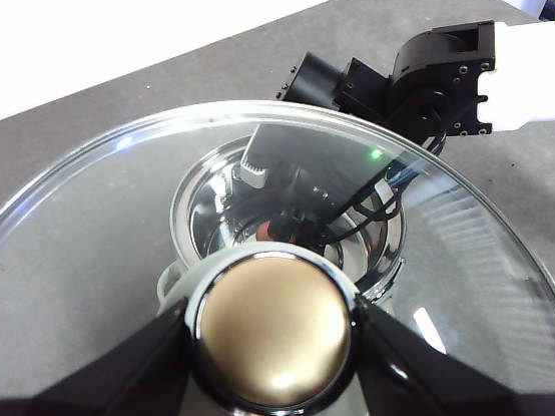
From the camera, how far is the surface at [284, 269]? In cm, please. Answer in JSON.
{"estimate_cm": 11.5}
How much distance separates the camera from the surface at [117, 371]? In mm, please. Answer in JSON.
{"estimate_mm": 87}
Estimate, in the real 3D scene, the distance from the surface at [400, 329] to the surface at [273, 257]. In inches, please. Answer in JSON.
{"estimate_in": 1.4}
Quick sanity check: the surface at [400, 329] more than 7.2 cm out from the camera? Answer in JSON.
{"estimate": true}
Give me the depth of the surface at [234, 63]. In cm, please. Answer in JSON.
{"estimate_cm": 85.7}
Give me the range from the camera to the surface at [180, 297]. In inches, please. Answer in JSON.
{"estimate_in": 5.1}
